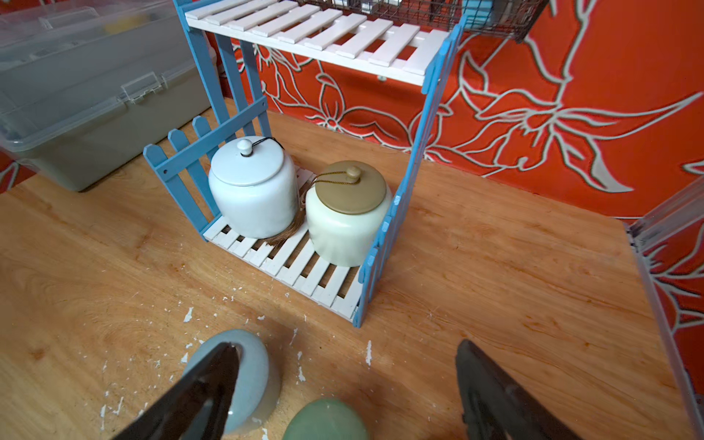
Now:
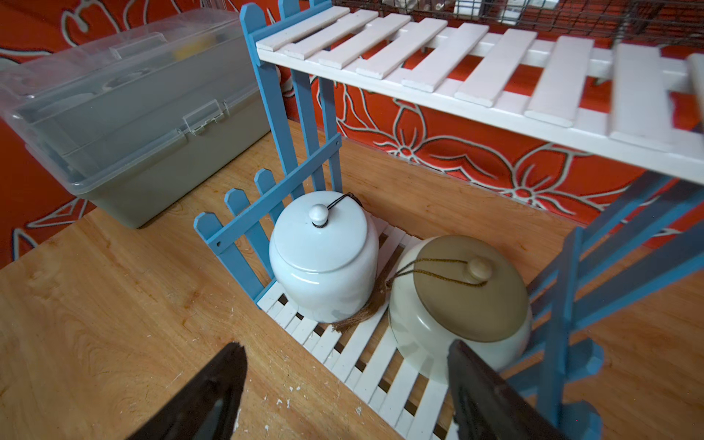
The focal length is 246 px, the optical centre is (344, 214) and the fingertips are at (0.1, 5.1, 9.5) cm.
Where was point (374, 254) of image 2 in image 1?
[291, 176]
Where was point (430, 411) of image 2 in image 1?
[336, 283]
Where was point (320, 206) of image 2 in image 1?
[246, 140]
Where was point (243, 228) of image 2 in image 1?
[185, 163]
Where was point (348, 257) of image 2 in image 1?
[269, 173]
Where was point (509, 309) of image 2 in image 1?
[372, 194]
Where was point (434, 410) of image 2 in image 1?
[338, 282]
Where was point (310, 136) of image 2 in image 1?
[239, 98]
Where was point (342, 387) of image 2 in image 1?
[275, 282]
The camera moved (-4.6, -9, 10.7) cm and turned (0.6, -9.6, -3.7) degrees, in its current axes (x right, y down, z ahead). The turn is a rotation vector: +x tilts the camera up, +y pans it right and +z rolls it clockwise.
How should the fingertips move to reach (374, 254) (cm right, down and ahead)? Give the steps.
Same point in image 1: (291, 176)
Lens distortion: small, but non-square pixels can throw off triangulation
Depth by eye ≈ 26.2 cm
Right of the camera ≈ 3.2 cm
Down from the camera ≈ 3.9 cm
From the fingertips = (right, down, depth) - fingertips = (3.2, 3.9, 26.2) - (0.1, 5.1, 9.5) = (3.1, -1.2, 16.7) cm
Between the fingers? no
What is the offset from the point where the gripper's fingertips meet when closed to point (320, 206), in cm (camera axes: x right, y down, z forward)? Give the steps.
Same point in image 1: (246, 140)
Lens distortion: small, but non-square pixels can throw off triangulation
Depth by eye ≈ 24.8 cm
Right of the camera = (x - centre x) × depth / focal length = (320 - 344) × 24.8 / 246 = -2.4 cm
Down from the camera = (y - centre y) × depth / focal length = (206 - 214) × 24.8 / 246 = -0.8 cm
From the fingertips = (right, down, depth) - fingertips = (-2.4, -0.8, 24.8) - (0.1, 5.1, 9.5) = (-2.5, -5.9, 15.3) cm
Between the fingers? no
